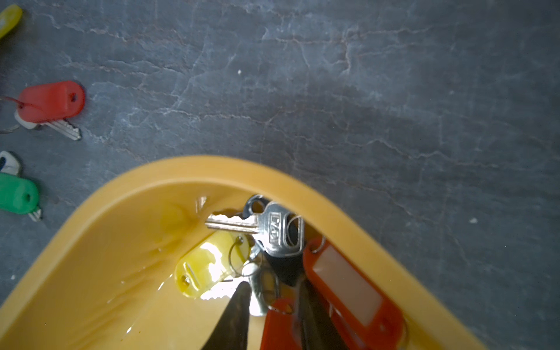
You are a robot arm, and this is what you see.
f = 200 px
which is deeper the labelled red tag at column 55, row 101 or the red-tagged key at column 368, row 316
The labelled red tag is farther.
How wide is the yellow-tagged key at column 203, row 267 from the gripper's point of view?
Looks like 0.8 inches.
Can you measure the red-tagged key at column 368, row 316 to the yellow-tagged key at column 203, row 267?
My estimate is 3.3 inches.
